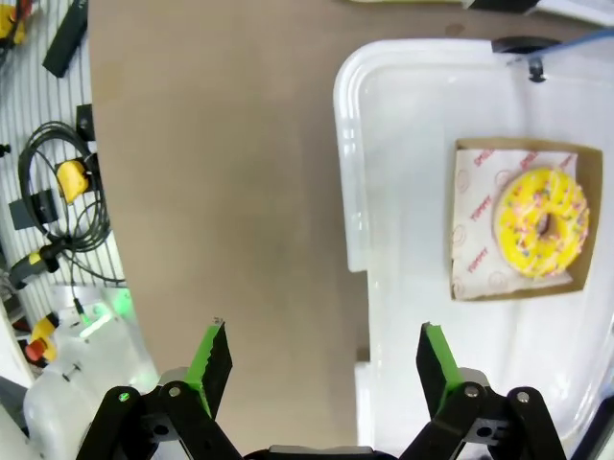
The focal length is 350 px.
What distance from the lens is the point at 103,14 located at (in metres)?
0.27

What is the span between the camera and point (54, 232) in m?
0.53

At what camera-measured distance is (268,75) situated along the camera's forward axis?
272 millimetres

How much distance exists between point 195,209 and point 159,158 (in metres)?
0.06

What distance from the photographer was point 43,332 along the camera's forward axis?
56.7cm

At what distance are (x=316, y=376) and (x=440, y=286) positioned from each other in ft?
0.55

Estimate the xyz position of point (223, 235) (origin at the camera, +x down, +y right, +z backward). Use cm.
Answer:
(-0.3, -8.1, -32.5)

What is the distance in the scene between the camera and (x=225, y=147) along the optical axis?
0.30m

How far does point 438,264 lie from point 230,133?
0.715 feet

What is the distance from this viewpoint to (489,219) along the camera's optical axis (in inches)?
10.81

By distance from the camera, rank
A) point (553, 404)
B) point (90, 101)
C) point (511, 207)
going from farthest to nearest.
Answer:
point (90, 101) > point (553, 404) > point (511, 207)

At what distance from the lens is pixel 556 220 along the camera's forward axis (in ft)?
0.79

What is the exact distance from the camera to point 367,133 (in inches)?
10.54

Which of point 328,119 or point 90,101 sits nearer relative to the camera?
point 328,119

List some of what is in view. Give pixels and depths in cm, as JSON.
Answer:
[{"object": "yellow donut", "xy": [540, 222], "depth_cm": 24.8}]

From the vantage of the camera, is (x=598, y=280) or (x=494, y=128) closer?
(x=494, y=128)

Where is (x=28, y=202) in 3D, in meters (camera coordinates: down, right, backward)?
(-0.067, -0.522, -0.499)

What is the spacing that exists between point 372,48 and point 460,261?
19.0 centimetres
